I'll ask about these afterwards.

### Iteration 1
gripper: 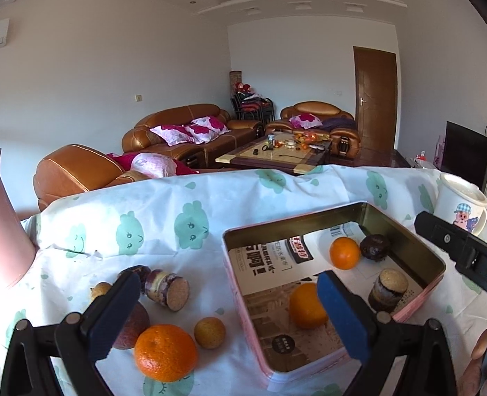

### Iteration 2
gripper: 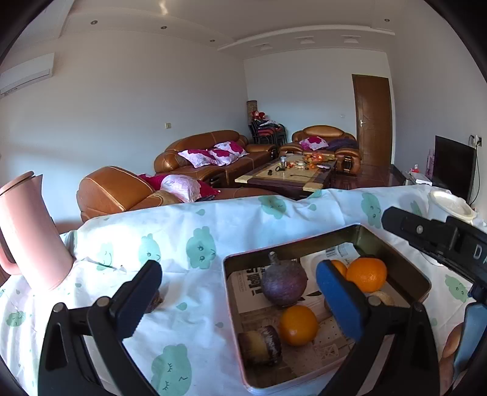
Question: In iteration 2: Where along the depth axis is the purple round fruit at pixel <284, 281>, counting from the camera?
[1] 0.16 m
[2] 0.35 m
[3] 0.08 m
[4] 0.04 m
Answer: 1


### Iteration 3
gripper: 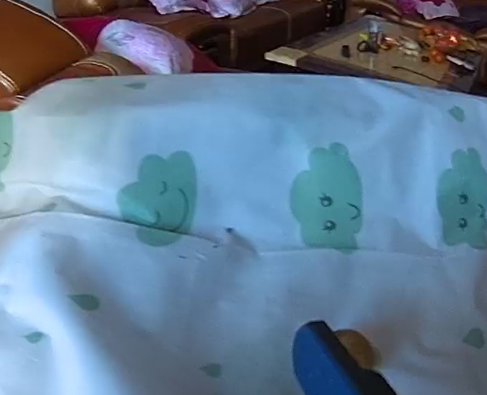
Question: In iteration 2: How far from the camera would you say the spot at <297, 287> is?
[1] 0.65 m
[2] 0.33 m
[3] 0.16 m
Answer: 3


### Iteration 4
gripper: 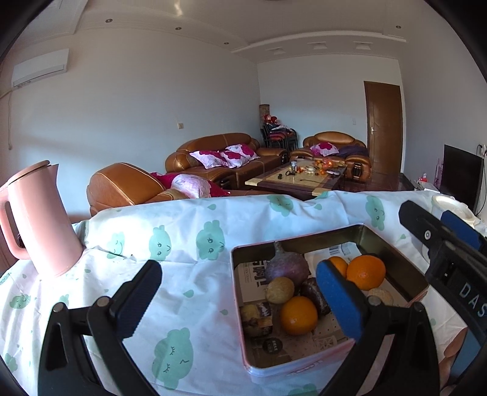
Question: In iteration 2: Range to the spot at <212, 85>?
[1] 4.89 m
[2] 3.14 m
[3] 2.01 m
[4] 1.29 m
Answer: 2

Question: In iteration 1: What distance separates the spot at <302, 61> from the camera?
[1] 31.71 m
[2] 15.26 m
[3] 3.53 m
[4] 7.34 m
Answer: 3

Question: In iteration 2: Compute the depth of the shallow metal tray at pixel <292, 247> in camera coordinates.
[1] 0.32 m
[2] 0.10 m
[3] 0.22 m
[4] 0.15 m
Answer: 3

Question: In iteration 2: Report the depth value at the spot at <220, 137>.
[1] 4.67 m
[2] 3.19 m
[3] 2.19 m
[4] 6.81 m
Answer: 2

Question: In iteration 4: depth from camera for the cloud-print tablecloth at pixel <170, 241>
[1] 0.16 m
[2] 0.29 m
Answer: 2

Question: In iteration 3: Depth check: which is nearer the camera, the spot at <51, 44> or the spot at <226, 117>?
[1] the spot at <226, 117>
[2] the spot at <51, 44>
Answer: 1

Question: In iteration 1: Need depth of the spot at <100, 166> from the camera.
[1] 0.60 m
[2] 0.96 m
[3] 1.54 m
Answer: 2

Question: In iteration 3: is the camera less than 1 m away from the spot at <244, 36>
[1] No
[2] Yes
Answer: 1

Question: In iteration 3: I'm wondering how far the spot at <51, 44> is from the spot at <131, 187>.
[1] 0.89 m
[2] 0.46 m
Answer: 1

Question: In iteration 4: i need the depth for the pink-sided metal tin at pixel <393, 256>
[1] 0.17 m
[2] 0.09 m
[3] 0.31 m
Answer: 1

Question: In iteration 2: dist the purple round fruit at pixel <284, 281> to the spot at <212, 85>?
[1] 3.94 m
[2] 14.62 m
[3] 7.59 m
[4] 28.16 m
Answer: 1

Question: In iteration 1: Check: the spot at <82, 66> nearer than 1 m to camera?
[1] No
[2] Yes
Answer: 1

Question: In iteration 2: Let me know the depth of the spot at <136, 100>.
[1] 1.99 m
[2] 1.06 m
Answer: 1

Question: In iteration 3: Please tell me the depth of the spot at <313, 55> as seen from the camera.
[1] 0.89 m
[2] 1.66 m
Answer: 2

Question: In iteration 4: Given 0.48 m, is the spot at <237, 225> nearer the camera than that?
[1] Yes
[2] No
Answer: 1

